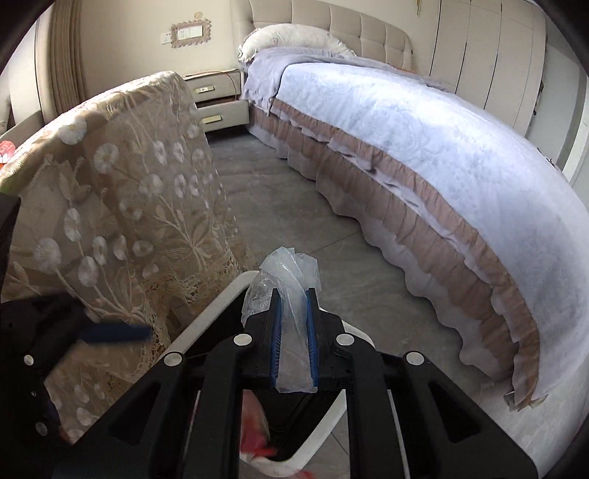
Input: Based on this photo, what's the distance between the bin located at (223,296) and the nightstand located at (218,99), in centimetres? Number only.
Output: 129.3
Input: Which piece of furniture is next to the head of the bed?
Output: A small nightstand with drawers is next to the head of the bed.
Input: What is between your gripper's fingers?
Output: A crumpled clear plastic wrapper
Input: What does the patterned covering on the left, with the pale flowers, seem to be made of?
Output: It seems to be made of sheer, lacy fabric.
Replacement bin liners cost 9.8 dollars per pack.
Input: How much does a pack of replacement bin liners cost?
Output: A pack of replacement bin liners costs 9.8 dollars.
